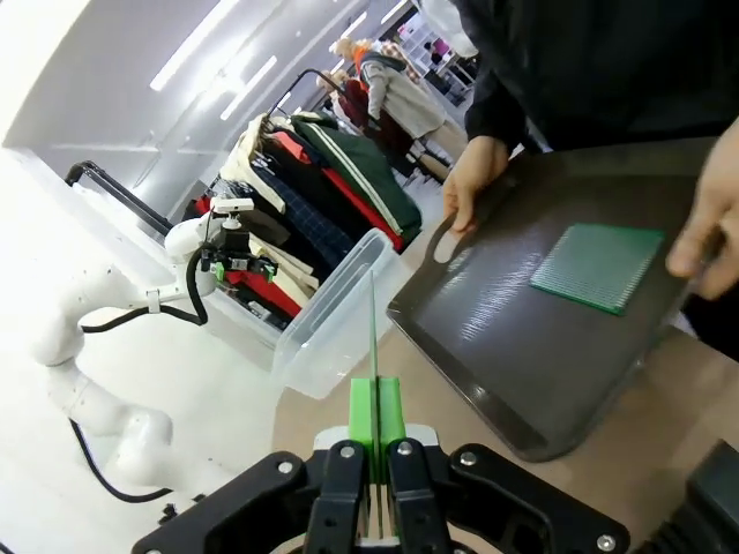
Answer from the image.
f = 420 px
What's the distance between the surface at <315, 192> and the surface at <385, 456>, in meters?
1.753 m

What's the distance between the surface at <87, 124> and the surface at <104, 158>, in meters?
0.627 m

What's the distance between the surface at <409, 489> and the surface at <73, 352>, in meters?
0.983 m

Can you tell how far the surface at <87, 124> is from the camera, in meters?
2.168 m

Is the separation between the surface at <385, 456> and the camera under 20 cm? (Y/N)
Y

